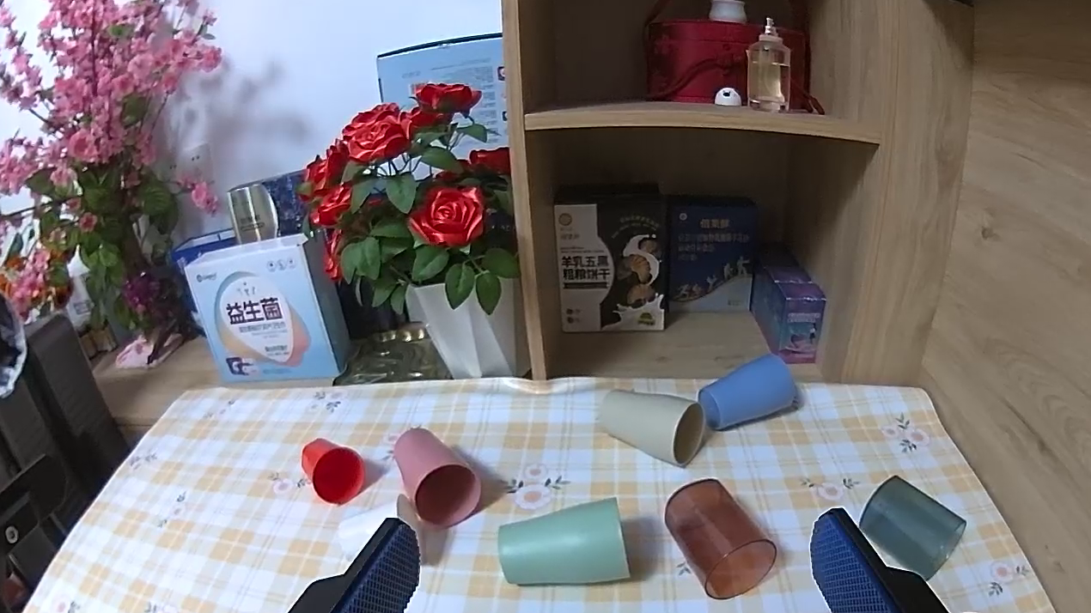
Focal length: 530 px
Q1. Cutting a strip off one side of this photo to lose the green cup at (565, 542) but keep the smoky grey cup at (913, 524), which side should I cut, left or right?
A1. left

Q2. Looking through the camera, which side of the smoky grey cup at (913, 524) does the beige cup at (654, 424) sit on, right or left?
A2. left

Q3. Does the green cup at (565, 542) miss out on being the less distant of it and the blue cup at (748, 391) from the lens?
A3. no

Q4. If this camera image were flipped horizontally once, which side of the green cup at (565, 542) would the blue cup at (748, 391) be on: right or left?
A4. left

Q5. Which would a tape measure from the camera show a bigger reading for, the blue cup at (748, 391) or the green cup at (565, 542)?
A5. the blue cup

